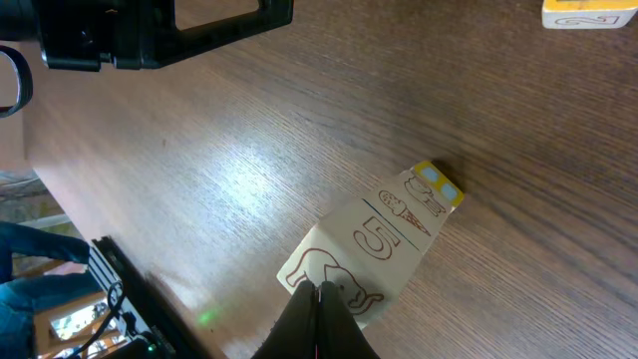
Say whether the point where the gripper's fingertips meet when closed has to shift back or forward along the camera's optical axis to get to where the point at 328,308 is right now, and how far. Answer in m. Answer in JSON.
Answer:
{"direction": "back", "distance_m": 0.020}

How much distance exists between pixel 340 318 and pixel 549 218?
0.146 meters

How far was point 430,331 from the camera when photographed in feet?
0.681

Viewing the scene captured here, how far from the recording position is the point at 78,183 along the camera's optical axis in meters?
0.514

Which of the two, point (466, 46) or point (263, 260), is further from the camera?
point (263, 260)

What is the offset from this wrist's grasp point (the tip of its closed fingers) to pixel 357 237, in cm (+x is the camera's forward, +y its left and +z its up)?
(0.9, -1.3, 1.6)

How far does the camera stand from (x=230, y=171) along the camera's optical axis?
0.295 metres

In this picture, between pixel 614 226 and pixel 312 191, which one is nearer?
pixel 614 226

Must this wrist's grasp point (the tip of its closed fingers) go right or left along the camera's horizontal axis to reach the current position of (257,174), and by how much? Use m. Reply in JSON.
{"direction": "left", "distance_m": 0.050}

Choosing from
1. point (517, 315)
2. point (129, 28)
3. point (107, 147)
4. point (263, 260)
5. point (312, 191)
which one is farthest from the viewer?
point (107, 147)

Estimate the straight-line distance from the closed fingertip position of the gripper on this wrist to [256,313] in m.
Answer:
0.237

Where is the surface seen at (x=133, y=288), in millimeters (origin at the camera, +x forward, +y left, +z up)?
(422, 241, -145)

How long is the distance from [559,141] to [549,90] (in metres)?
0.025

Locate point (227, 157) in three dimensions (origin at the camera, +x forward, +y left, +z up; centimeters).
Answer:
(29.5, 8.1, 1.9)

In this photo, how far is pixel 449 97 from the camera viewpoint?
7.09 inches

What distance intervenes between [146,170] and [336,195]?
0.867 ft

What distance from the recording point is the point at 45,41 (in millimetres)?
89

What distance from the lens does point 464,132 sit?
17.8cm

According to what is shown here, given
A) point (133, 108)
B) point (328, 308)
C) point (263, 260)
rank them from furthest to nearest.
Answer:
point (133, 108) → point (263, 260) → point (328, 308)

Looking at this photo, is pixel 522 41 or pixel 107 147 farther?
pixel 107 147

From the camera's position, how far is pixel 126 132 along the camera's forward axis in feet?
1.306

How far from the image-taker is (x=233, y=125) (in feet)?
0.933

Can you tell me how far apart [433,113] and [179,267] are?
1.061 ft

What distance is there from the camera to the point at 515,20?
0.517 feet

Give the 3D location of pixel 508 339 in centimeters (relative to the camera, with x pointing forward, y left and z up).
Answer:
(18.1, -10.9, -9.1)

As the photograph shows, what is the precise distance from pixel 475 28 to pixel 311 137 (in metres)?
0.121

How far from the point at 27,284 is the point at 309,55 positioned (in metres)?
1.400
